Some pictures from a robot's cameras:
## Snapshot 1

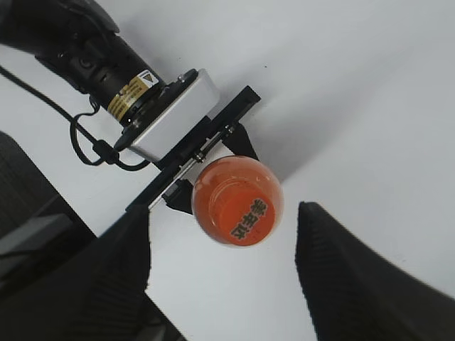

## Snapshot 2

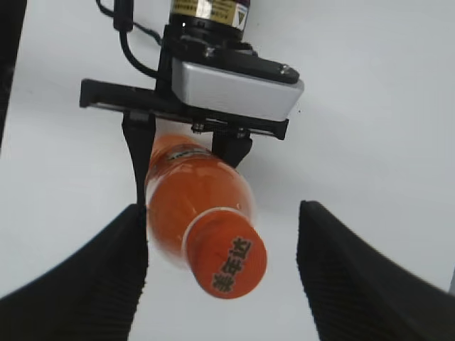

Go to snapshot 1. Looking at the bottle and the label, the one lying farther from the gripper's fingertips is the label.
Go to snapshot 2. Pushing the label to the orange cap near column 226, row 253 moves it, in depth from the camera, closer
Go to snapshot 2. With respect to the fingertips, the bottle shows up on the left side of the frame.
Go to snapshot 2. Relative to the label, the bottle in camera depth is closer.
